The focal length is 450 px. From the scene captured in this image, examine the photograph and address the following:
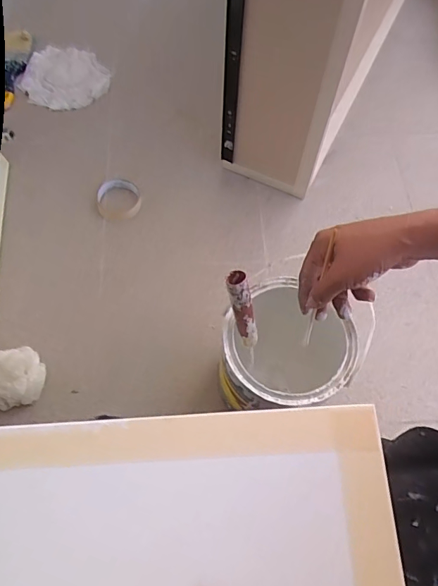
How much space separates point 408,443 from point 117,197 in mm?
703

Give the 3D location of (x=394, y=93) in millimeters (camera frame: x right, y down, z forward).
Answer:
(406, -461, 1032)

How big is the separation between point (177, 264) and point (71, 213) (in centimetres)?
23.2

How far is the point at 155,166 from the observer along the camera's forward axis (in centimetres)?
90.0

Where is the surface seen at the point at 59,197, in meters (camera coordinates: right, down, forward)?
(-0.317, -0.189, 0.891)

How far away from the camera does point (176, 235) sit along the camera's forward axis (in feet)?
2.78

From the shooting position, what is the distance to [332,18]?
604mm

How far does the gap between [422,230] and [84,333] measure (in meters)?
0.55

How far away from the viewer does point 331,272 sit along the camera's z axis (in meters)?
0.45

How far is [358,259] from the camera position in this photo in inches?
17.05

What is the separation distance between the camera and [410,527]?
11.48 inches

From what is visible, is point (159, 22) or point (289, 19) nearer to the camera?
point (289, 19)

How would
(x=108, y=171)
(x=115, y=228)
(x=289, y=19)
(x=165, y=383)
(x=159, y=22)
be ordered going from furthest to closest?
(x=159, y=22)
(x=108, y=171)
(x=115, y=228)
(x=165, y=383)
(x=289, y=19)

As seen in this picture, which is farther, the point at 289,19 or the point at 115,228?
the point at 115,228

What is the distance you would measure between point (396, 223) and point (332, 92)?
1.281ft

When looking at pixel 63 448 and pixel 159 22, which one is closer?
pixel 63 448

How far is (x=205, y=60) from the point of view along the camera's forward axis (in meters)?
1.61

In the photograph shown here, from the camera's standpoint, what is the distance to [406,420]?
0.72m

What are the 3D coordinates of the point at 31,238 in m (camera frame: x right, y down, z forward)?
(-0.345, -0.100, 0.826)

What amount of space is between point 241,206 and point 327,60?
30.9 cm

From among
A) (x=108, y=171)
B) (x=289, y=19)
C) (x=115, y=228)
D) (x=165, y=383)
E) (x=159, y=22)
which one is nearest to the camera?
(x=289, y=19)

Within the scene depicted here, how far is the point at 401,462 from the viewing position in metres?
0.32

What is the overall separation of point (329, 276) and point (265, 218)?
1.476ft
